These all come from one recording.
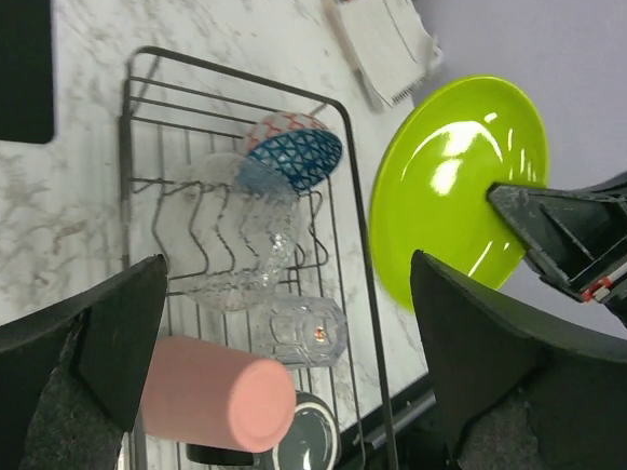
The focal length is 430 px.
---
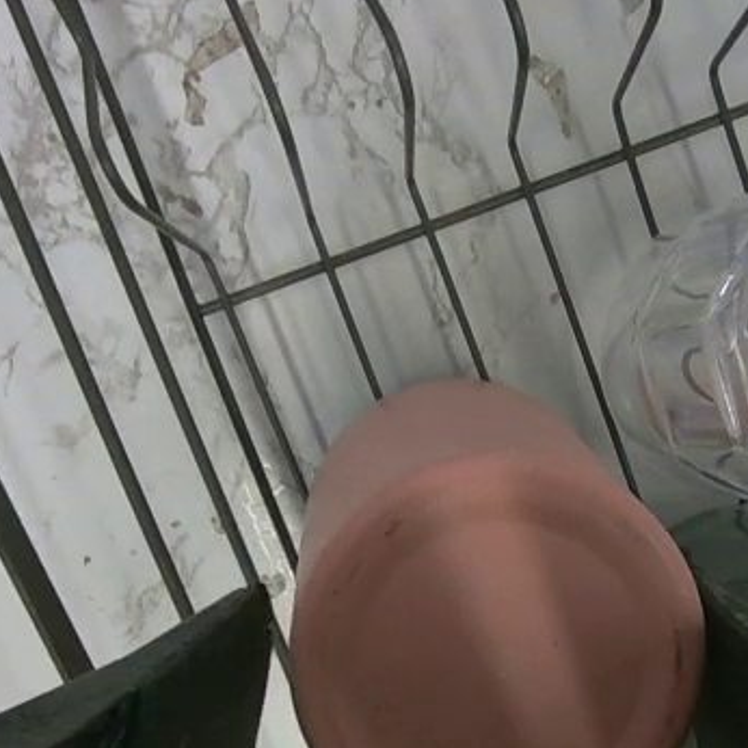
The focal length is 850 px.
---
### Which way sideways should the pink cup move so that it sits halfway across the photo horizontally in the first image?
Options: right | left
right

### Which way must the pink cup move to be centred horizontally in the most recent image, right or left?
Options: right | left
left

